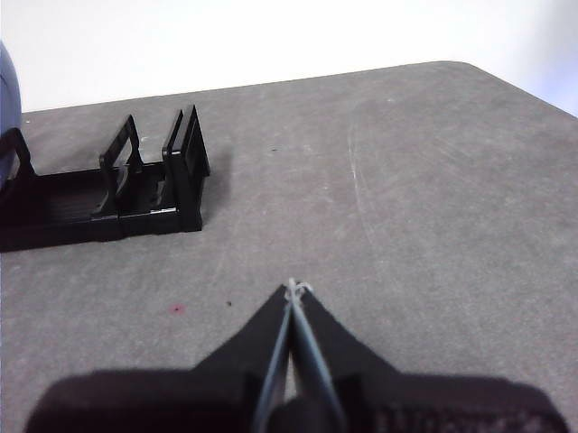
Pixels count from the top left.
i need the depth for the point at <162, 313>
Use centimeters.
28.5
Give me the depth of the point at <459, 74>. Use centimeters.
67.5
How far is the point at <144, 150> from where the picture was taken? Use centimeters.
52.1
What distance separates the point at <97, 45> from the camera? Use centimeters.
64.6
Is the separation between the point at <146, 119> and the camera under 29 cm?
no
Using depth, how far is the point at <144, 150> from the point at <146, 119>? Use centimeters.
11.4
